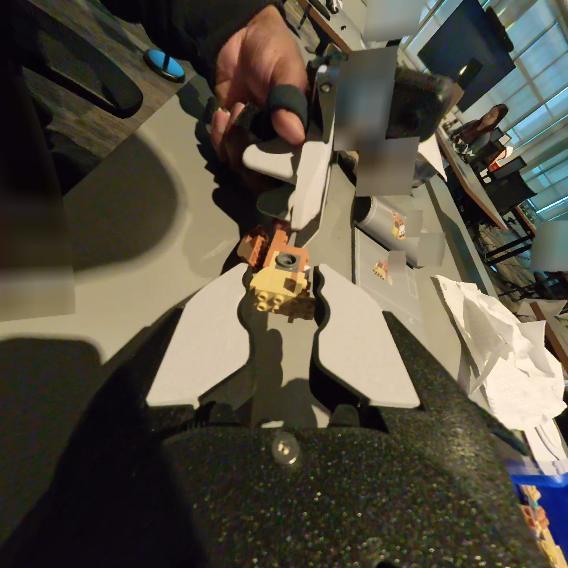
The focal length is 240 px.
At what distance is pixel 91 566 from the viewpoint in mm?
36

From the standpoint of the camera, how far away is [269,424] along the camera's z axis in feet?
0.493

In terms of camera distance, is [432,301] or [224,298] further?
[432,301]

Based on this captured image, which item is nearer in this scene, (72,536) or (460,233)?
(72,536)

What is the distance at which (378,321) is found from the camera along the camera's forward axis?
0.089 m

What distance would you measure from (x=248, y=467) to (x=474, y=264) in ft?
2.437

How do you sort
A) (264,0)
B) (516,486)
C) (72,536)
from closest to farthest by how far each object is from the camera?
(72,536) → (264,0) → (516,486)

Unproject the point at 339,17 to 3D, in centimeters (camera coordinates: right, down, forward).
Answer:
(39.5, -191.2, 170.7)

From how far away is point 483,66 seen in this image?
3952 millimetres

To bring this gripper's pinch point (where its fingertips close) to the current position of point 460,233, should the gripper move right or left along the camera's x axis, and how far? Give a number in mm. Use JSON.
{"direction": "right", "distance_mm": 494}

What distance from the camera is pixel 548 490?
27.5cm

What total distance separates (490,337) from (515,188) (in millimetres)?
3356

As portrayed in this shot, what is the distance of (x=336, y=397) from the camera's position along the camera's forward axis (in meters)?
0.070

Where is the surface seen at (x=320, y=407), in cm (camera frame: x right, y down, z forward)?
(2.7, 9.1, 17.6)

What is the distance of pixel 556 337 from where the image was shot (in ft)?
4.063

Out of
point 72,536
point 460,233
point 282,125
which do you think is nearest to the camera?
point 72,536

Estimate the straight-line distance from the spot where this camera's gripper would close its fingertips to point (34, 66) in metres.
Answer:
0.362

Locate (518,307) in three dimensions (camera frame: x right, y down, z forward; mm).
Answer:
(3895, 391, 3964)

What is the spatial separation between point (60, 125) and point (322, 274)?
1.439m

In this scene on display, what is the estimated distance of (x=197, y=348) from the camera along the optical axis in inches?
3.00

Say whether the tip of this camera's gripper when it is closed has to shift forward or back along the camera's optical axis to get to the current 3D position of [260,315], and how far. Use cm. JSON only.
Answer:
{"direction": "forward", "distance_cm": 3.9}

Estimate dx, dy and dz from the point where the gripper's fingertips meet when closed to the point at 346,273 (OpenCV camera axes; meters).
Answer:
(0.072, -0.002, 0.128)

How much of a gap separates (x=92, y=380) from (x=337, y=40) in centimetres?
197.9

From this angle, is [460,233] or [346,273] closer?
[346,273]

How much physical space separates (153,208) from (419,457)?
0.195m

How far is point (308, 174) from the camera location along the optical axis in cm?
15.0

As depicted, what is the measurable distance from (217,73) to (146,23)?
0.077 metres
